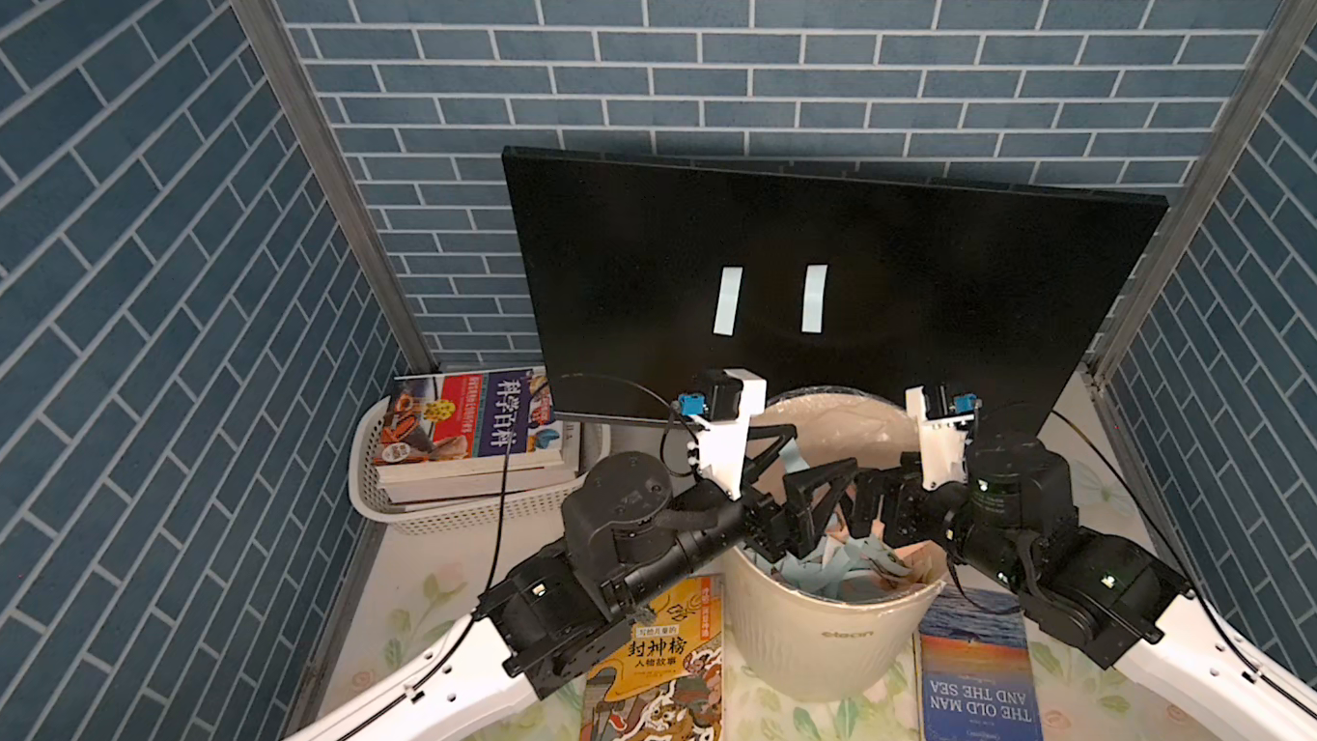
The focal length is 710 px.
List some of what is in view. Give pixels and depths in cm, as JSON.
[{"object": "blue sea cover book", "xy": [976, 691], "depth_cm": 86.4}]
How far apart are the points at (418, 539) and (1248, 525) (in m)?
1.12
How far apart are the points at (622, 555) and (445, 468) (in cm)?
59.5
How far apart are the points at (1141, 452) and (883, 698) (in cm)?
64.6
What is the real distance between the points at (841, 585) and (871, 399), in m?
0.21
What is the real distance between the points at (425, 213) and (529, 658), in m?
0.80
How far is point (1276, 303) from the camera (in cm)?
87.5
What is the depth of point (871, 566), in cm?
84.4
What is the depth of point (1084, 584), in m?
0.49
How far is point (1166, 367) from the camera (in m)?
1.10
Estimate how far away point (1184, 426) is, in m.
1.06
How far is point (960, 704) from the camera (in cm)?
85.2
